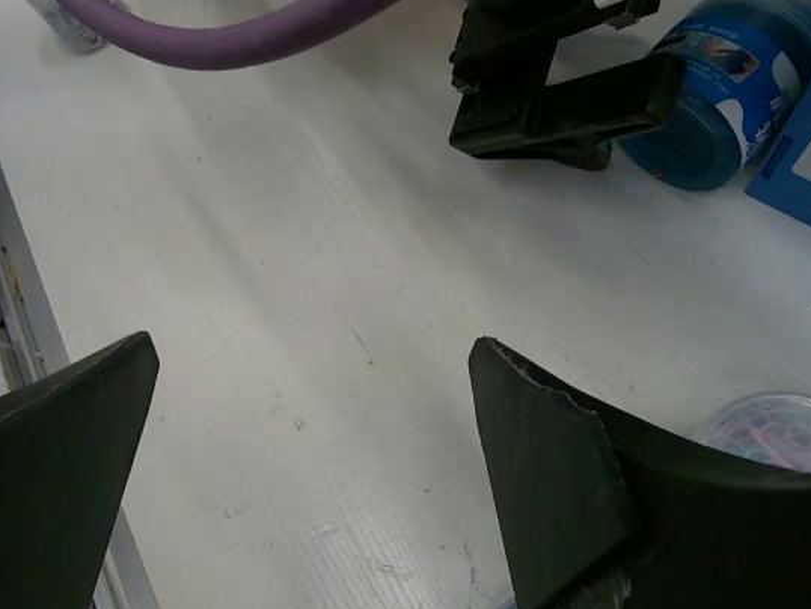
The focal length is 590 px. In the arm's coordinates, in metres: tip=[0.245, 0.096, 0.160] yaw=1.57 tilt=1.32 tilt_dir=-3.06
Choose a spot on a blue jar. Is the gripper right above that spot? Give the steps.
Blue jar: at (746, 42)
Going straight down, the gripper lands at: (414, 444)
Gap right in the picture ~ 0.153 m
Gap up in the picture ~ 0.138 m
Picture right, in the arm's axes = (cos(yaw), sin(yaw)) = (cos(1.57), sin(1.57)) = (0.001, 1.000)
Picture up, in the arm's axes = (-sin(yaw), cos(yaw)) = (-1.000, 0.001)
Move = gap right * picture right + gap up * picture up = 0.153 * (0.001, 1.000) + 0.138 * (-1.000, 0.001) = (-0.138, 0.153) m
New position = tip + move = (0.245, 0.096) + (-0.138, 0.153) = (0.107, 0.249) m
Distance to move = sqrt((-0.138)**2 + 0.153**2) = 0.206 m
Lined up (within 0.02 m)? 0.206 >= 0.02, so no
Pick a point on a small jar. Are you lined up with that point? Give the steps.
Small jar: at (83, 42)
Going straight down, the gripper lands at: (414, 444)
Gap right in the picture ~ -0.244 m
Gap up in the picture ~ 0.316 m
Picture right, in the arm's axes = (cos(yaw), sin(yaw)) = (cos(1.57), sin(1.57)) = (0.001, 1.000)
Picture up, in the arm's axes = (-sin(yaw), cos(yaw)) = (-1.000, 0.001)
Move = gap right * picture right + gap up * picture up = -0.244 * (0.001, 1.000) + 0.316 * (-1.000, 0.001) = (-0.316, -0.244) m
New position = tip + move = (0.245, 0.096) + (-0.316, -0.244) = (-0.071, -0.148) m
Distance to move = sqrt((-0.316)**2 + (-0.244)**2) = 0.399 m
Lined up (within 0.02 m)? 0.399 >= 0.02, so no
